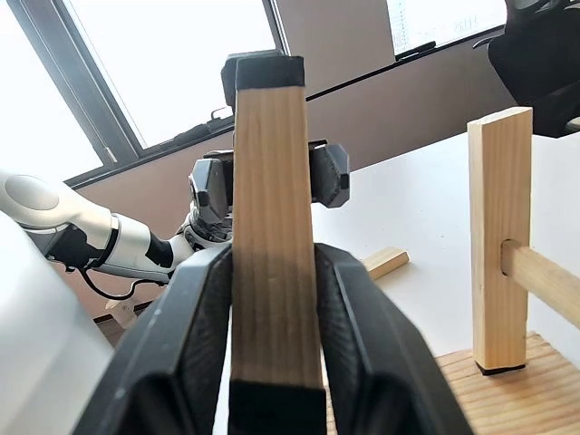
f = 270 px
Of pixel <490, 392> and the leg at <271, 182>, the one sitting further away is pixel <490, 392>.
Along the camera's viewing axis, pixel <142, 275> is 15.2 in out.
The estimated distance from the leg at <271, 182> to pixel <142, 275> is 13.9 in.
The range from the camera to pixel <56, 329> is 8.6 in.
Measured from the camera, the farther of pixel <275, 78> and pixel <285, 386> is pixel <275, 78>.
